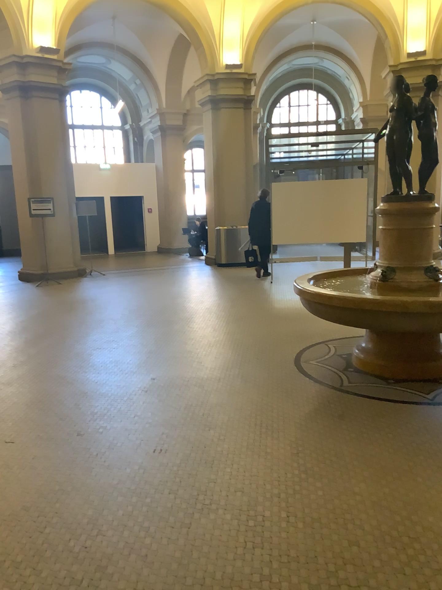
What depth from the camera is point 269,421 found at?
345 cm

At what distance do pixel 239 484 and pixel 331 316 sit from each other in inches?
70.6

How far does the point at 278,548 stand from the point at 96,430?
165cm

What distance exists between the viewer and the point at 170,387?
163 inches

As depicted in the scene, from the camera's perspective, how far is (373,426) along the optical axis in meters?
3.33

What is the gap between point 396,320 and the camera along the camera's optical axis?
12.1ft

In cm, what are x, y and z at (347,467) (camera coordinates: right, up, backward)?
(74, -104, -282)

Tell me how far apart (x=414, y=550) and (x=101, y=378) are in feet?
9.84

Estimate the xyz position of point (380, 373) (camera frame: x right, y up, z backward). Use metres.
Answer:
(1.37, -0.73, -4.18)

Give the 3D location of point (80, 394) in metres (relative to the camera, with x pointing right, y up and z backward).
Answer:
(-1.16, -0.88, -4.05)

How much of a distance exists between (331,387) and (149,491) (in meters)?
1.91

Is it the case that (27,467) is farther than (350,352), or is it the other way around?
(350,352)

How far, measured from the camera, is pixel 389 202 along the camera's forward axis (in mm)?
4281

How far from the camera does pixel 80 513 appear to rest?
8.09 ft

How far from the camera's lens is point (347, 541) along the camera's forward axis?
2205 mm

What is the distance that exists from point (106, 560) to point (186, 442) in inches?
43.2

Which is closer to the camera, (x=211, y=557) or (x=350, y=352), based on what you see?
(x=211, y=557)

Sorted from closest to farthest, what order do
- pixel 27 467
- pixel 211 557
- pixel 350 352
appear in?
1. pixel 211 557
2. pixel 27 467
3. pixel 350 352

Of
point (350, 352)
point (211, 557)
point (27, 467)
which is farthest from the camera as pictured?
point (350, 352)

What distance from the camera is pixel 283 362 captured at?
15.4 feet

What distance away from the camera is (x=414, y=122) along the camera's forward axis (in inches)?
173

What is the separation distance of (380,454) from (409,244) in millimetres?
1998
